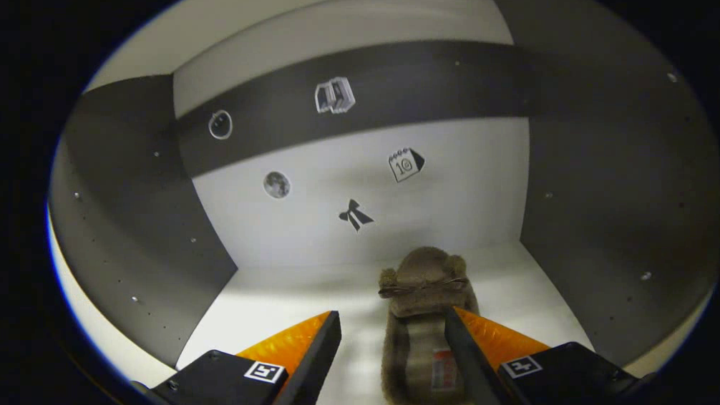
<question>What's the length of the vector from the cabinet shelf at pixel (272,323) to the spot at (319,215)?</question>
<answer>Roughly 18.0 centimetres</answer>
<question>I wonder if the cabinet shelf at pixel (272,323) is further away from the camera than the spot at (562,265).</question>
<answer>Yes</answer>
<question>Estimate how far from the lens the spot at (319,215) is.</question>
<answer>Roughly 31.4 centimetres</answer>
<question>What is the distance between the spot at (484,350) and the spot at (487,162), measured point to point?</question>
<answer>Roughly 24.8 centimetres</answer>
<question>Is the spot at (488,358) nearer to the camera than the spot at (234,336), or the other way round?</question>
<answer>The spot at (488,358)</answer>
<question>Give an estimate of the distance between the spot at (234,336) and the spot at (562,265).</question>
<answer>Roughly 41.4 centimetres</answer>
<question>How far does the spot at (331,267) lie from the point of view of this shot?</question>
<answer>Roughly 34.3 centimetres</answer>
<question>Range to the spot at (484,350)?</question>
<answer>Roughly 7.3 centimetres</answer>
